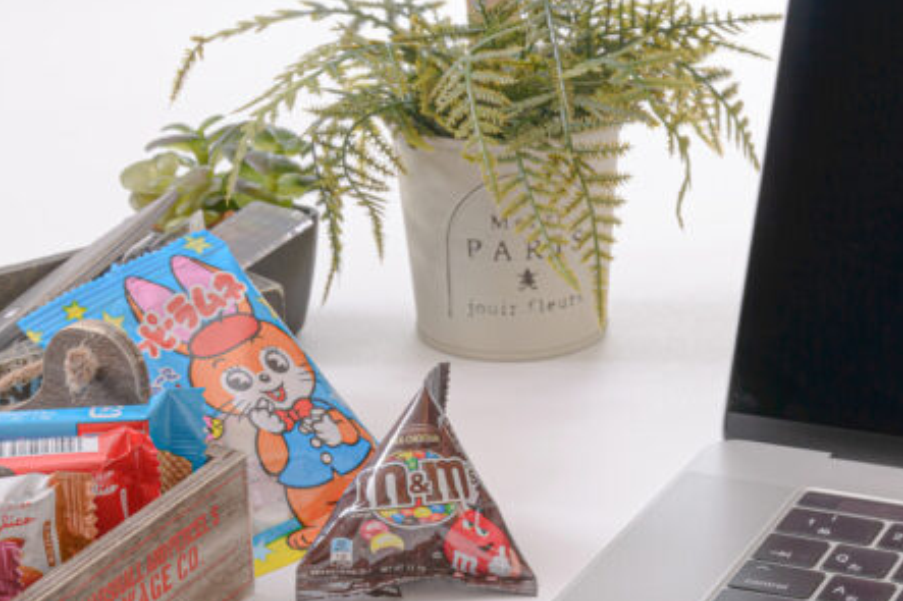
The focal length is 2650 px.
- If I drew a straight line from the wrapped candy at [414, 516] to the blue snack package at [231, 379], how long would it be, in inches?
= 3.0
